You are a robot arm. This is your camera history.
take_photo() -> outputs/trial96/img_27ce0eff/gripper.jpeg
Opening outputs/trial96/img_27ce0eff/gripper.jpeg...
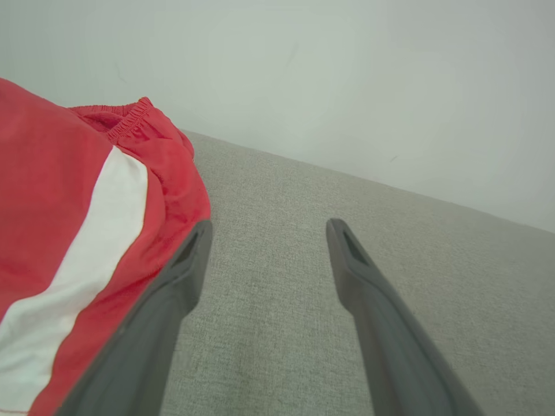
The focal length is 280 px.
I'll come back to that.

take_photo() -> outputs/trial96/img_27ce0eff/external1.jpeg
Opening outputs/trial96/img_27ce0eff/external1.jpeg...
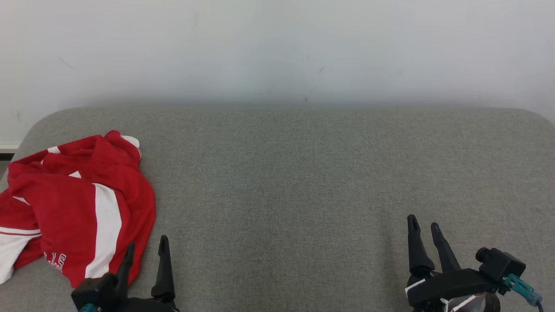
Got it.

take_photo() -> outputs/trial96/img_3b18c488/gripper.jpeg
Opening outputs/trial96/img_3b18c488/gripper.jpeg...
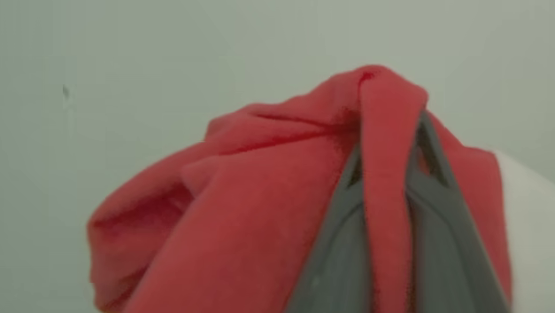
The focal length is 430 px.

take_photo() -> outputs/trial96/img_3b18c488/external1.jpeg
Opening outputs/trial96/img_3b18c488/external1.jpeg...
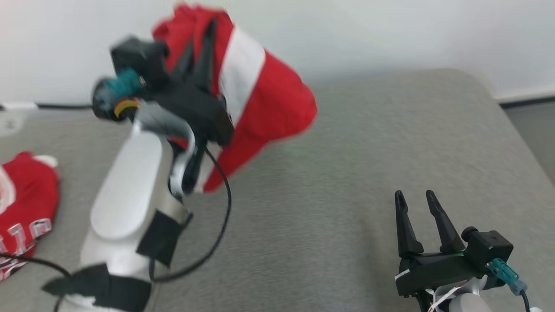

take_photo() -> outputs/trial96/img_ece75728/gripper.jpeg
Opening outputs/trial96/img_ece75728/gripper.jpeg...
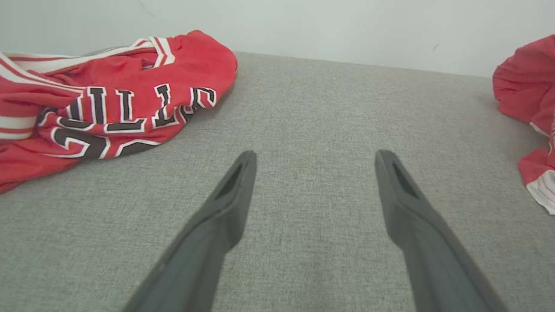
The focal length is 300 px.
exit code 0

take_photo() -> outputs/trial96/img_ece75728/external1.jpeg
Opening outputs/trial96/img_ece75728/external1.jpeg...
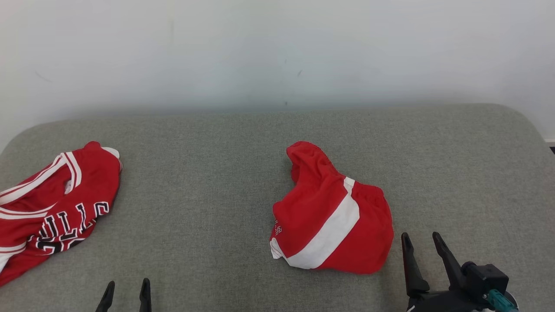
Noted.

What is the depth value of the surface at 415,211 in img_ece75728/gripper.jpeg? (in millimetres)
76

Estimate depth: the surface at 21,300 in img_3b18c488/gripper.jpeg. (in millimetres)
479

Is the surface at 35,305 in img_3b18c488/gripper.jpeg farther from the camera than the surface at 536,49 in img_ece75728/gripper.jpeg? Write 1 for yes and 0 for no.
1

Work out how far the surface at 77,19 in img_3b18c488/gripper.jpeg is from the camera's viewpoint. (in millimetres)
398

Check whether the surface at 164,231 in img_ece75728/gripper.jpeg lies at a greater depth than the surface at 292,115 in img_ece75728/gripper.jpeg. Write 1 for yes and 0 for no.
0

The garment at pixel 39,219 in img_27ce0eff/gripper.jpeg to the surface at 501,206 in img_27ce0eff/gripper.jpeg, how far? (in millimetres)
841

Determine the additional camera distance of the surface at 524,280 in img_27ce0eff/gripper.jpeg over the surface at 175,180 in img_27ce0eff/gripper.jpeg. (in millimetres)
86

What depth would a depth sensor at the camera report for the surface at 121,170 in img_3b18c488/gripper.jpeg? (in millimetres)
455

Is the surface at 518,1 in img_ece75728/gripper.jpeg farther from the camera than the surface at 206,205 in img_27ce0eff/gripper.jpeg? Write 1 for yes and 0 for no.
1

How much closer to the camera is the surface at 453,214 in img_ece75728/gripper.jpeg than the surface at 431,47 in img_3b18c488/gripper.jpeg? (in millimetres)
277

